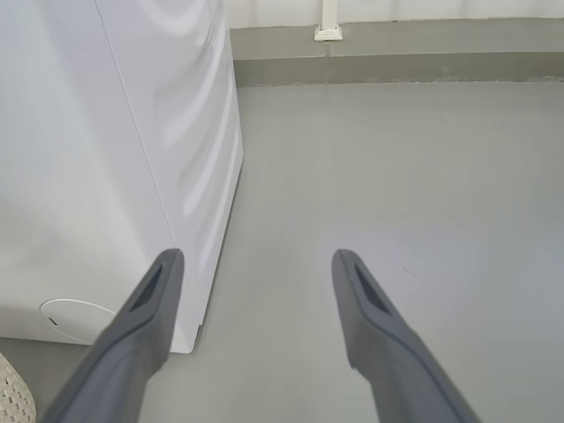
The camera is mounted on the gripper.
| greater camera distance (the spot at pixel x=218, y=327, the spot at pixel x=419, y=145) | The spot at pixel x=419, y=145. |
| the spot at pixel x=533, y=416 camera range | 0.405 m. |
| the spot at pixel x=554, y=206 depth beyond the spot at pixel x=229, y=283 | 0.096 m. |
